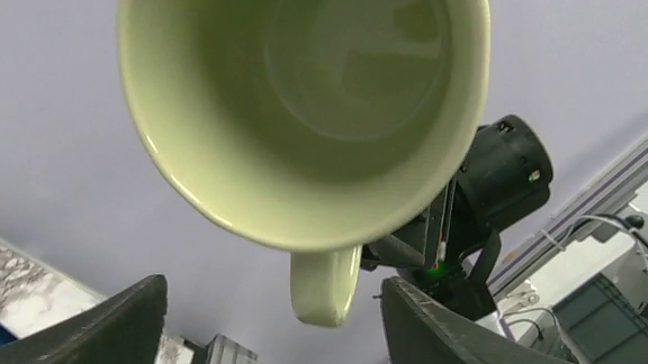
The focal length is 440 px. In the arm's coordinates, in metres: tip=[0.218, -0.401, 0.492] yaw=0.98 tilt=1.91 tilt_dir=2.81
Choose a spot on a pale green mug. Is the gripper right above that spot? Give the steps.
Pale green mug: pixel (306, 90)
Going straight down, the gripper lands at: (272, 285)
Offset right in the picture ≈ -0.024 m (measured in the arm's xy plane; from this camera angle, the point appears right of the landing spot)
Offset up in the picture ≈ 0.041 m
Picture right, in the arm's axes = (cos(yaw), sin(yaw)) = (cos(0.98), sin(0.98)) = (0.557, 0.830)
Picture up, in the arm's axes = (-sin(yaw), cos(yaw)) = (-0.830, 0.557)
Move = offset right × picture right + offset up × picture up = -0.024 × (0.557, 0.830) + 0.041 × (-0.830, 0.557) = (-0.047, 0.003) m
New position = tip + move = (0.218, -0.401) + (-0.047, 0.003) = (0.171, -0.398) m
Length of the move = √((-0.047)² + 0.003²) = 0.047 m
Lined up (within 0.02 m)? 0.047 ≥ 0.02, so no
